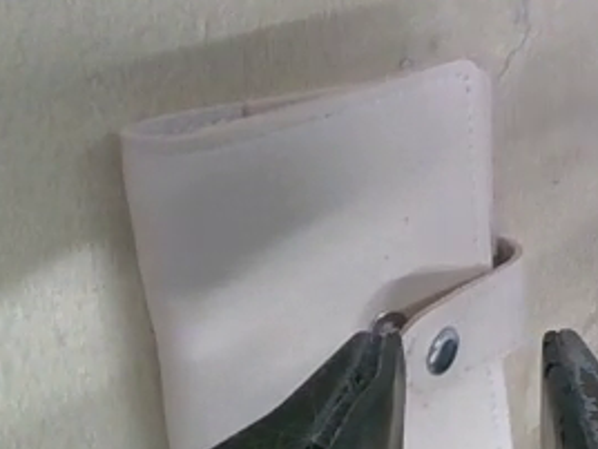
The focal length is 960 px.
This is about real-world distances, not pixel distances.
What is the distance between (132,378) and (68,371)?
1.2 cm

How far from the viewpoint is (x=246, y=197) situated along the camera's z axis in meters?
0.17

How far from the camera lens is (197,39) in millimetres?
177

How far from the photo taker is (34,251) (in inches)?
6.87

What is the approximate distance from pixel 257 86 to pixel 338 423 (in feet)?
0.31

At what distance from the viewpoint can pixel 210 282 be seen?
0.17 metres

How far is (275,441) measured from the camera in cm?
9.9

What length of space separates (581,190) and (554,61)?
0.121 ft

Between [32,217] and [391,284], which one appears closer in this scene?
[32,217]

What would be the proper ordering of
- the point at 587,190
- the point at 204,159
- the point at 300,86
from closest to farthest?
1. the point at 204,159
2. the point at 300,86
3. the point at 587,190

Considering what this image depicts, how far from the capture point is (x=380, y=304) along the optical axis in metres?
0.19

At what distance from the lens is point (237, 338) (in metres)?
0.18

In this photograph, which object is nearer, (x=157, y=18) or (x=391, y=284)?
(x=157, y=18)

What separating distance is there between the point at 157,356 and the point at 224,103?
0.160ft

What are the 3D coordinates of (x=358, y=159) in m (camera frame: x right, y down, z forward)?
(0.012, -0.012, 0.181)

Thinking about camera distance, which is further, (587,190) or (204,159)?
(587,190)

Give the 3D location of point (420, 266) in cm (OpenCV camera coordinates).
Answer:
(2.5, 0.9, 19.5)

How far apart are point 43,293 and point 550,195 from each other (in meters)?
0.12

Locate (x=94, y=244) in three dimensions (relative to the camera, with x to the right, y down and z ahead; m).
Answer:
(-0.034, 0.003, 0.179)

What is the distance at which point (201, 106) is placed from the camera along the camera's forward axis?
0.18 meters

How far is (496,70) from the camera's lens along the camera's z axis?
0.696 feet

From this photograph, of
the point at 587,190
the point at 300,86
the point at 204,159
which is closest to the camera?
the point at 204,159
